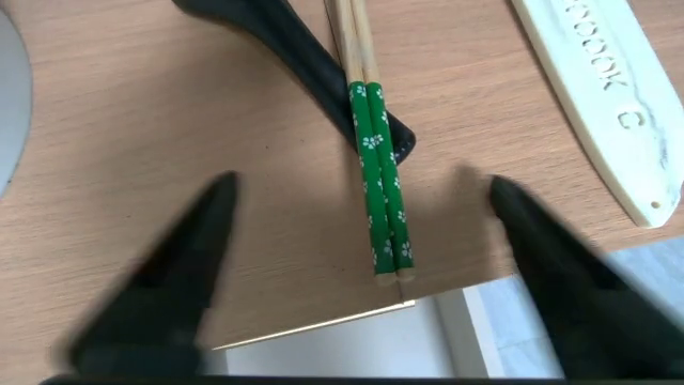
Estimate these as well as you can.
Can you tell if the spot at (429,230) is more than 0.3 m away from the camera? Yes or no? no
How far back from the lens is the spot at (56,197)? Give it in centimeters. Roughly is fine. 15 cm, roughly.
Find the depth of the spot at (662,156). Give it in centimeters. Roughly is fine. The spot at (662,156) sits about 14 cm away.
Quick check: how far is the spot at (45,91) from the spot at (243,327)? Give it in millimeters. Looks like 149 mm.
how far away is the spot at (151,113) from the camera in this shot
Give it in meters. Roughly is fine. 0.16 m or so.
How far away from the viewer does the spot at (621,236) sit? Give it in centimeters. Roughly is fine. The spot at (621,236) sits about 14 cm away.
